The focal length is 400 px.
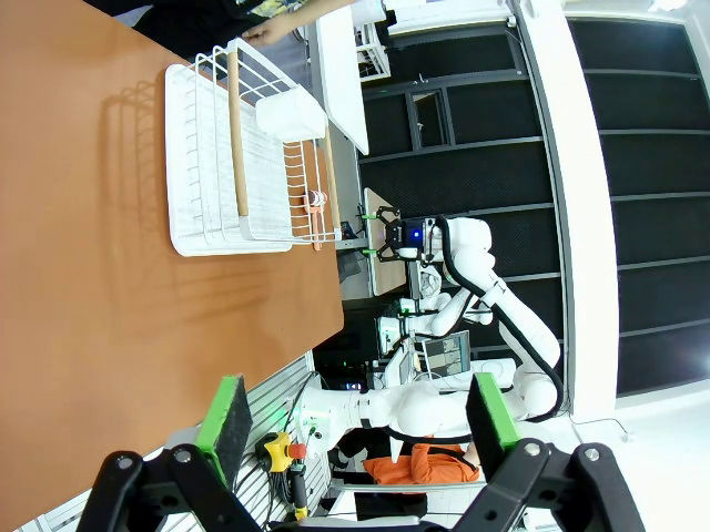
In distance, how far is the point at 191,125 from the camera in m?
0.603

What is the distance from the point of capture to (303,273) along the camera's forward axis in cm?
102.6

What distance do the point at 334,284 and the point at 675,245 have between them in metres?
3.500

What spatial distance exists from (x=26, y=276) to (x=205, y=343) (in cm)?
32.5

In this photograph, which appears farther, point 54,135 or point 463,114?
point 463,114

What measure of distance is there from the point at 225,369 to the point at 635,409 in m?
3.952

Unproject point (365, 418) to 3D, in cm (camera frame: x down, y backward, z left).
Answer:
(39.8, -104.6, -2.9)

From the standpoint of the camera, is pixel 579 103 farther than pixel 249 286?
Yes

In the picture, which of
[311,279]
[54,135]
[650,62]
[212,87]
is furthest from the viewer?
[650,62]

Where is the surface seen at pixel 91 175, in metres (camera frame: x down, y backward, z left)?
(-0.115, -0.400, 0.315)

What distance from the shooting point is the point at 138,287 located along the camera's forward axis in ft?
1.540

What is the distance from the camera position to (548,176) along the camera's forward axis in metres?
3.286

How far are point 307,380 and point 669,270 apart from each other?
3606 mm

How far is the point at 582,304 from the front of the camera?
3.138 m

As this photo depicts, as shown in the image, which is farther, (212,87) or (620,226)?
(620,226)

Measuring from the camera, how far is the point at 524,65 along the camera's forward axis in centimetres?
323.6

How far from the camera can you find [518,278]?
3.439 metres

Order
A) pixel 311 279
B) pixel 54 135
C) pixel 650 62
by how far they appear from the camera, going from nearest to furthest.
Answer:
pixel 54 135 < pixel 311 279 < pixel 650 62

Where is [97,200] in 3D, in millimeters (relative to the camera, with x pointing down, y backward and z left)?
(-86, -409, 309)

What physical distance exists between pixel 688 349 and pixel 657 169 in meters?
1.802

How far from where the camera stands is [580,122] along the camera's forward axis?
301.2 centimetres

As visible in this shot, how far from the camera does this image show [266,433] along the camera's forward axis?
90.3cm

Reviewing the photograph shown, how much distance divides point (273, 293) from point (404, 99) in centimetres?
321.8
